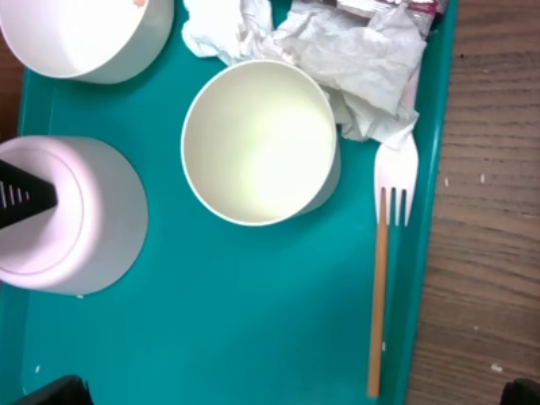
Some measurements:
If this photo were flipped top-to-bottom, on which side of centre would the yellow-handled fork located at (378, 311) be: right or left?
right
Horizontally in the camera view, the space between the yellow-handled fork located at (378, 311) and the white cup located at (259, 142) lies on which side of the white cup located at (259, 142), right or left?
right
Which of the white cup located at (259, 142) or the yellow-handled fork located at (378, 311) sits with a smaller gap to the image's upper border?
the white cup
